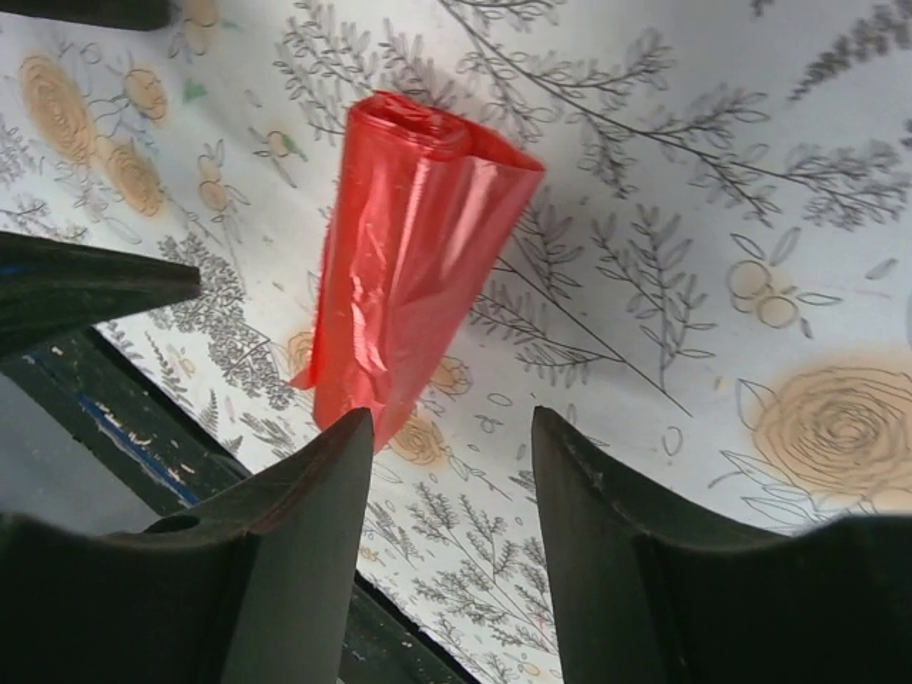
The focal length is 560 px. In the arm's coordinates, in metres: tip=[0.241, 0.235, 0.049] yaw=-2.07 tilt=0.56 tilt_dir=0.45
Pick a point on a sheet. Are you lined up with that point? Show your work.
Sheet: at (698, 288)
Going straight down, the gripper lands at: (504, 355)
Error right in the picture ≈ 0.051 m
Error up in the picture ≈ 0.034 m
Picture right, in the arm's axes = (cos(yaw), sin(yaw)) = (cos(-2.07), sin(-2.07)) = (-0.479, -0.878)
Picture up, in the arm's axes = (-sin(yaw), cos(yaw)) = (0.878, -0.479)
Move = error right × picture right + error up × picture up = 0.051 × (-0.479, -0.878) + 0.034 × (0.878, -0.479) = (0.005, -0.061) m
Goal = tip + move = (0.241, 0.235) + (0.005, -0.061) = (0.246, 0.174) m
Length of the move = √(0.005² + (-0.061)²) = 0.061 m
Lined up (within 0.02 m)? 0.061 ≥ 0.02, so no
